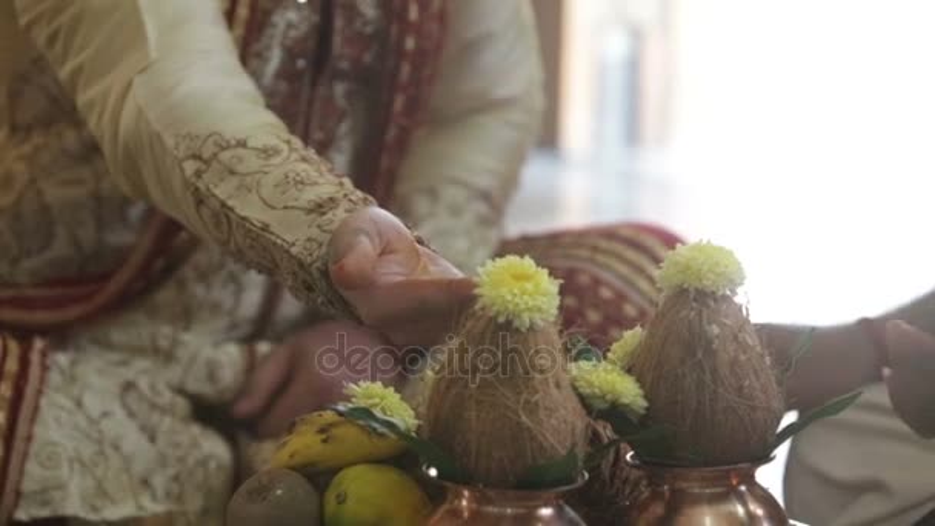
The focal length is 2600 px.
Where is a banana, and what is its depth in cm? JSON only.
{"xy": [332, 445], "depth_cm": 186.0}
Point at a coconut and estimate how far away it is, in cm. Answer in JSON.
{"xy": [708, 363], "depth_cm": 176.9}
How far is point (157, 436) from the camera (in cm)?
243.4
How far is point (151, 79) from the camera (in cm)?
225.4
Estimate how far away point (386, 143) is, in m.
2.60
